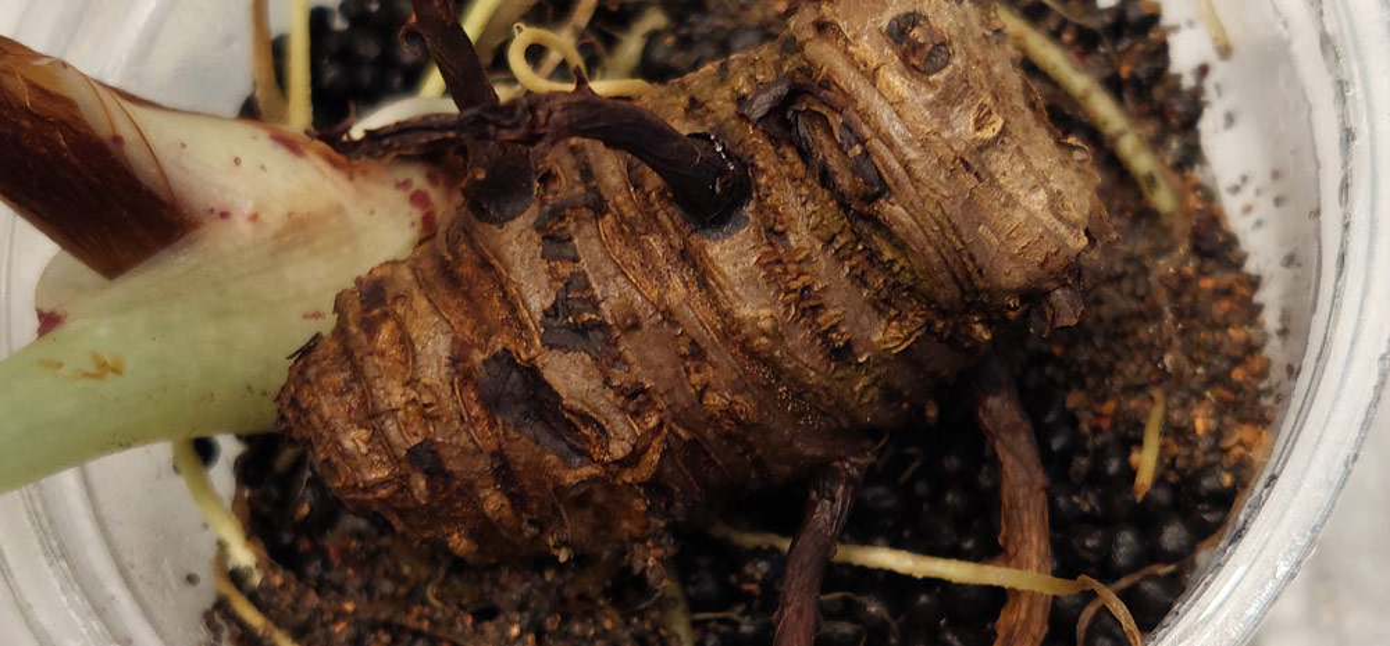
(1) need width of the thin white root at 216,510
Solution: 0.2cm.
